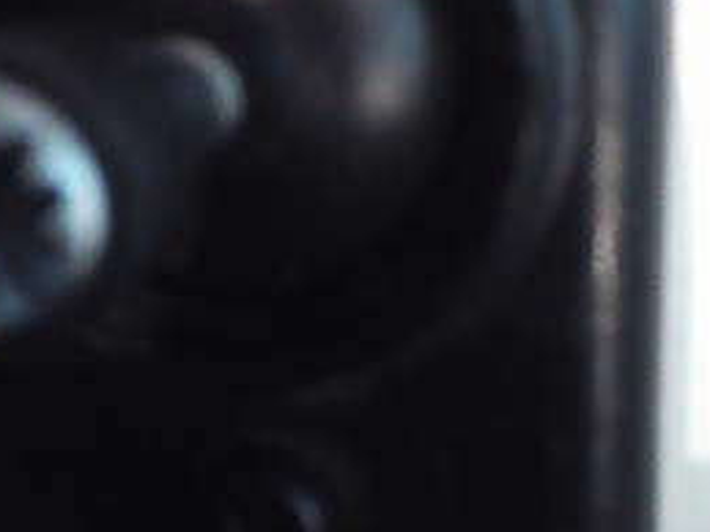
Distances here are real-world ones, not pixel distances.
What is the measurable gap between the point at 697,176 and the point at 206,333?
4.8 cm

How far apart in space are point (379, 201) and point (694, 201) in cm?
4.4

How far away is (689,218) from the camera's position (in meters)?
0.097

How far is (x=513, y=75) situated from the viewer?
56 mm

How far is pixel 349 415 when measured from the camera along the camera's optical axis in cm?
6.3

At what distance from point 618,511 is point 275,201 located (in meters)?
0.023

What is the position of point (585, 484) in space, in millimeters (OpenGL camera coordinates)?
(11, -11, -62)

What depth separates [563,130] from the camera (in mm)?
56

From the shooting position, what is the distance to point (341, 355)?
2.47 inches

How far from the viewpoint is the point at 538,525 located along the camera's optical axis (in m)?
0.063

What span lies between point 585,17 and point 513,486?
24mm

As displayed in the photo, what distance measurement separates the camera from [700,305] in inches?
3.93

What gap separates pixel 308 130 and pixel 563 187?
12mm

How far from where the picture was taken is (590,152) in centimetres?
5.7

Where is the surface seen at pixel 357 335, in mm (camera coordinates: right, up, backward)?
(0, -3, -62)

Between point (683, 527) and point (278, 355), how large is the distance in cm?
5.8

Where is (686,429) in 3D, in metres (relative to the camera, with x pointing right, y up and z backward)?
(0.028, -0.014, -0.104)

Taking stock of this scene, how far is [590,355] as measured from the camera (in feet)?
0.197
